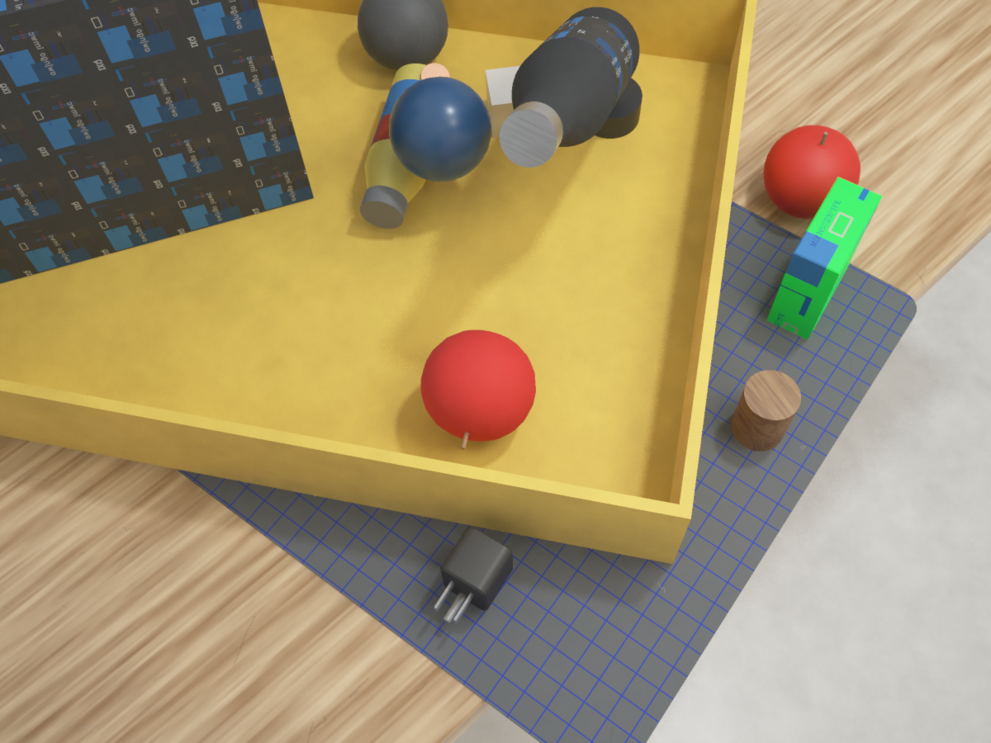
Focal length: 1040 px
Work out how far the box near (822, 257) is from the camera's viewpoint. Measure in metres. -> 0.609 m
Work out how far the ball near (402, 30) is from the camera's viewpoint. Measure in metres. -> 0.735 m
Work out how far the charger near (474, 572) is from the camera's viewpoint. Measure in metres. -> 0.565 m
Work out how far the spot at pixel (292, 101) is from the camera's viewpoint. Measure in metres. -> 0.776 m
